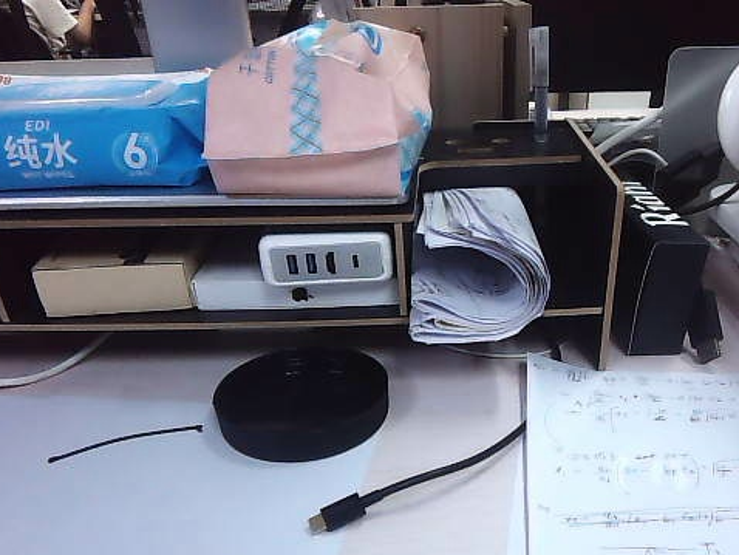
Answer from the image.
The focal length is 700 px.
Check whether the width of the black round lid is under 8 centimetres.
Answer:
no
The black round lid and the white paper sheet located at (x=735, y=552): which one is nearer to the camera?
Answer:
the white paper sheet
